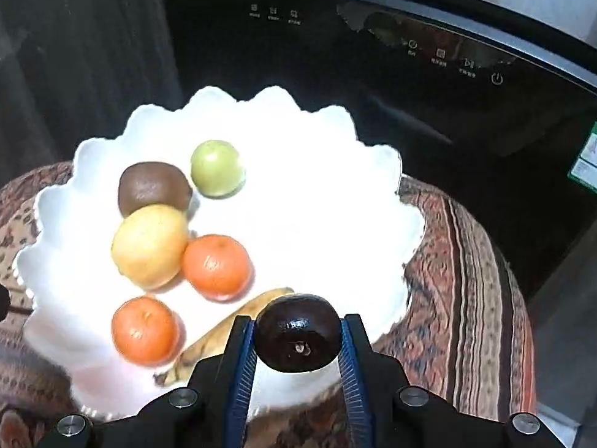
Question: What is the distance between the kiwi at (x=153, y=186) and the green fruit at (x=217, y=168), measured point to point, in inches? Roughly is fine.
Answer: Around 2 inches.

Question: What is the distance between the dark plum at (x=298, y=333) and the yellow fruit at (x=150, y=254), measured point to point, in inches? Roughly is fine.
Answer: Around 6 inches.

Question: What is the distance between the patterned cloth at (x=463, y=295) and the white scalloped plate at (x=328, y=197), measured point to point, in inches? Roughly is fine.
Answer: Around 5 inches.

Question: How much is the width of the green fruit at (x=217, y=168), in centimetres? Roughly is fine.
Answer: Around 5 centimetres.

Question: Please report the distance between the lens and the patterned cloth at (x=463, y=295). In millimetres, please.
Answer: Around 268 millimetres.

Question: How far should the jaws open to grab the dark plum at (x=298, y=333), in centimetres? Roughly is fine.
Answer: Around 3 centimetres.

